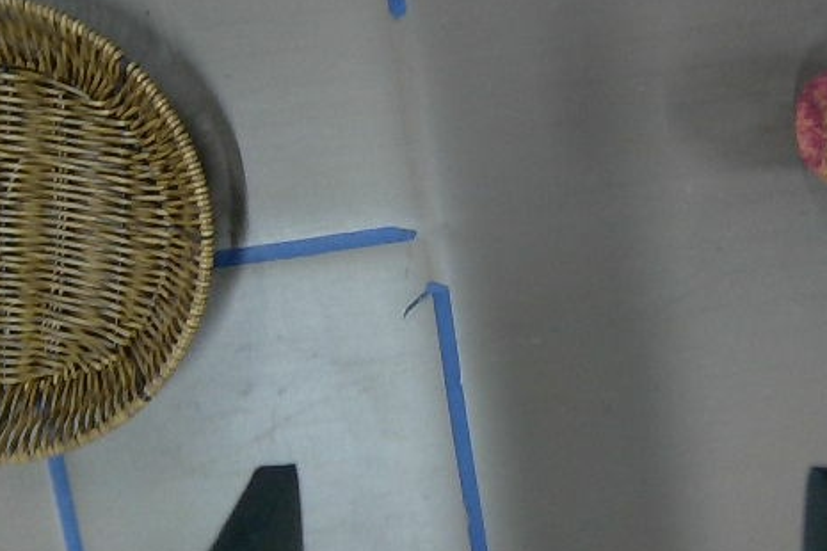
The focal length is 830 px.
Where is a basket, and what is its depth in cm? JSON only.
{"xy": [54, 166], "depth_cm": 44.7}
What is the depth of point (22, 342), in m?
0.46
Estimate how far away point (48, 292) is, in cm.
45.5
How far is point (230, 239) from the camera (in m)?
0.46
